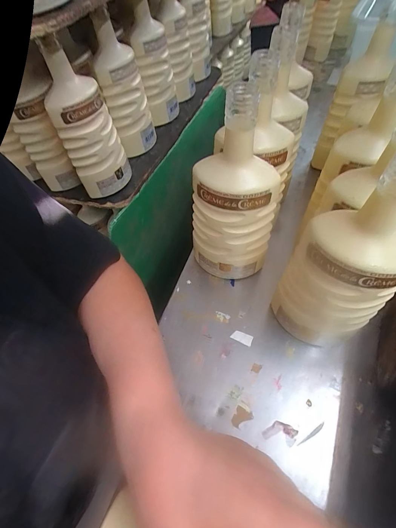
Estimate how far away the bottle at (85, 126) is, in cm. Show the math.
Edge pixels: (47, 35), (111, 195)
Physical span ≈ 28.1 cm
Apparent span = √((111 − 47)² + (195 − 35)²) = 172 px
Focal length ≈ 280 px
Distance = focal length × physical span ÷ apparent span = 280 × 28.1 ÷ 172 = 45.7 cm
